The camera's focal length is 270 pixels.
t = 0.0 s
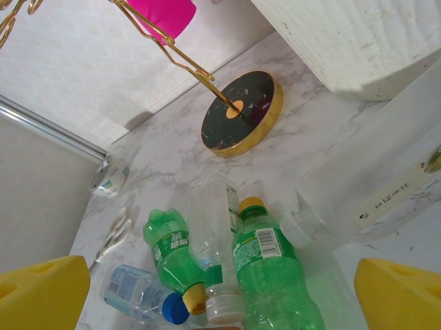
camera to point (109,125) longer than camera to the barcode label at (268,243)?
yes
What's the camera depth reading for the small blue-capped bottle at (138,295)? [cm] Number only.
33.3
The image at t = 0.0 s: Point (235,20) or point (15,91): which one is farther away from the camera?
point (15,91)
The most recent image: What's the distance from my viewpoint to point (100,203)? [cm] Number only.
70.1
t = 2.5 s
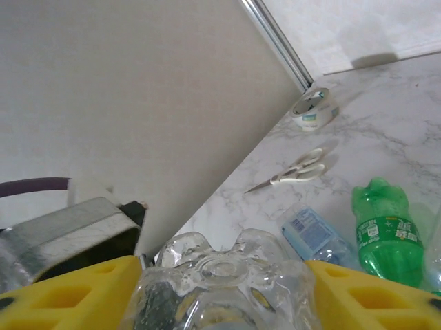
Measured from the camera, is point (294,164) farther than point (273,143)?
no
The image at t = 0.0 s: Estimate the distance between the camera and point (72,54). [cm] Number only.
59.4
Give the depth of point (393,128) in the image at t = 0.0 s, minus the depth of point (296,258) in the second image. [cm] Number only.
-19.5
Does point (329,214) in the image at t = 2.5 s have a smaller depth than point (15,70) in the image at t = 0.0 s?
yes
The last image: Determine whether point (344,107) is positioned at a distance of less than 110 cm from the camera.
yes
